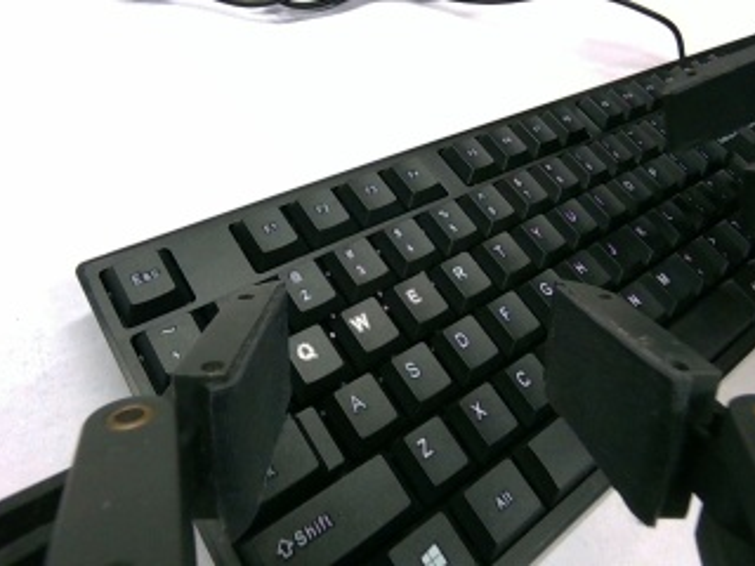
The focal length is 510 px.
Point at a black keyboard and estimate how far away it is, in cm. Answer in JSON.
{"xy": [430, 472], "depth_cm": 12.8}
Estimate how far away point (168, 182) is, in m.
0.184
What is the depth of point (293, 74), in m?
0.232
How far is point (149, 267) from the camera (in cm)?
13.9
